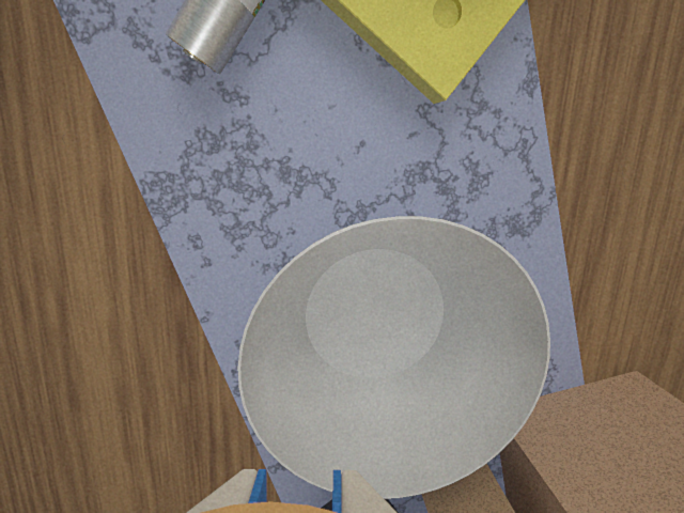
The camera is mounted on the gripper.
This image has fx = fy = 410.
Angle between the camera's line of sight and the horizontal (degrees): 73°
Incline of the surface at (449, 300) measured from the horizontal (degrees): 57°
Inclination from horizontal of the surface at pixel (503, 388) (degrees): 69°
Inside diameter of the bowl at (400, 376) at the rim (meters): 0.134 metres
